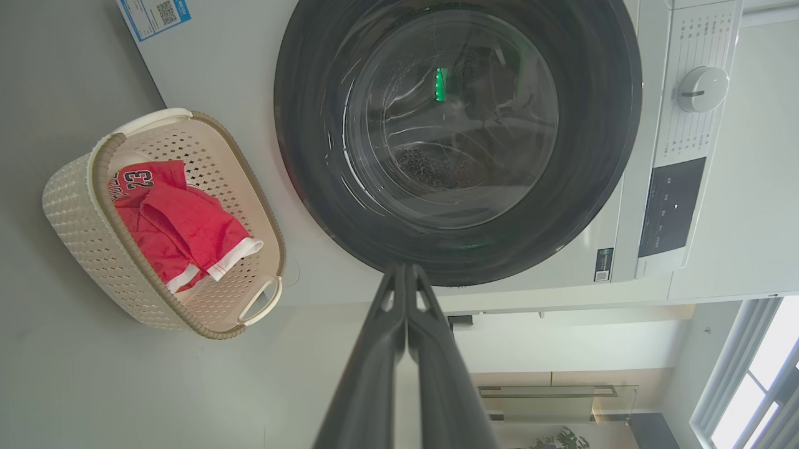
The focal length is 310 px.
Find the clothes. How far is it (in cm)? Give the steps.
Pixel: (181, 225)
Edge pixels: (139, 163), (222, 276)
Size in the image = sqrt((222 - 139)^2 + (276 - 163)^2) = 140 px
True size ≈ 18.1 cm
Distance = focal length * true size / size in the image = 310 * 18.1 / 140 = 40.1 cm
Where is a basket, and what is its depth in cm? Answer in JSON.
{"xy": [82, 219], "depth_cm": 29.7}
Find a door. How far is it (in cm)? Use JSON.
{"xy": [455, 137], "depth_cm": 48.9}
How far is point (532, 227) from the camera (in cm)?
47.1
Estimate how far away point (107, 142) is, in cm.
26.6
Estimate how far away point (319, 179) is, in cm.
46.6
